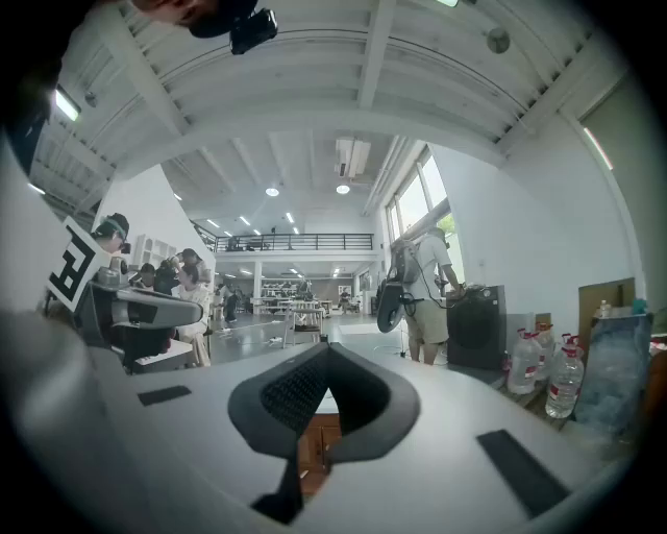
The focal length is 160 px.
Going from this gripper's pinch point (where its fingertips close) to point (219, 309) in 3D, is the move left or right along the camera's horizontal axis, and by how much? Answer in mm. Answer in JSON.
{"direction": "left", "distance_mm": 3695}

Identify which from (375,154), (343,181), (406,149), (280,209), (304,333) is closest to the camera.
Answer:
(304,333)

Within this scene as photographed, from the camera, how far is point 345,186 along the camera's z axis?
5097 millimetres

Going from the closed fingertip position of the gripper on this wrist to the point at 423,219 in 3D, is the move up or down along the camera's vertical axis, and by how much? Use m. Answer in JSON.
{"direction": "up", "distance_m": 1.132}

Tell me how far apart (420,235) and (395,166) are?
2062 millimetres

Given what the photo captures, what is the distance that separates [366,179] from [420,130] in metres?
4.410

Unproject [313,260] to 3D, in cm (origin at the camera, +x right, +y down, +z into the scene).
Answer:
(-87.2, -24.0, 613.5)

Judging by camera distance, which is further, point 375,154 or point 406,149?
point 375,154

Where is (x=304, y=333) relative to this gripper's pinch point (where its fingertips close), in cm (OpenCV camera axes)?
(-37.1, 77.3, 174.5)

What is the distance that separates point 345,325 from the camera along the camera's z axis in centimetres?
393.7

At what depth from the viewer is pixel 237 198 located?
5.862 metres

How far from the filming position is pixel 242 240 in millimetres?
6389

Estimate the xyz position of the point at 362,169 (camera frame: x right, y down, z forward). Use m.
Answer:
(0.853, -3.101, 4.576)

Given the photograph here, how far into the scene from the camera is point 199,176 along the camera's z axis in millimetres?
4481

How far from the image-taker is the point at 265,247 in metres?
6.324

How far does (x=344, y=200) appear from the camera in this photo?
641.7 cm

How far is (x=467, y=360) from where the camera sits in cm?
125.9

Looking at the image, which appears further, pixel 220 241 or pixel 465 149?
pixel 220 241

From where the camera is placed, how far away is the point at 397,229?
4.902 meters

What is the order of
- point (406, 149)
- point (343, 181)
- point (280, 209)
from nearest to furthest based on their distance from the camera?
point (406, 149) < point (343, 181) < point (280, 209)

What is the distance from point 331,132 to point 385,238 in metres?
3.672

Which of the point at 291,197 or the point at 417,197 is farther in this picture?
the point at 291,197

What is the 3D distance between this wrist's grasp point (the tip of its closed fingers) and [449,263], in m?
1.529

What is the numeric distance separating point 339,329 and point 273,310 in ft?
11.032

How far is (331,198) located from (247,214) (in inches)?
153.60

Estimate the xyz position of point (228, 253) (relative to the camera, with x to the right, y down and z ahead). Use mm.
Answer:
(-4535, -527, 5988)

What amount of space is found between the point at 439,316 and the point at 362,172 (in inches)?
195.84
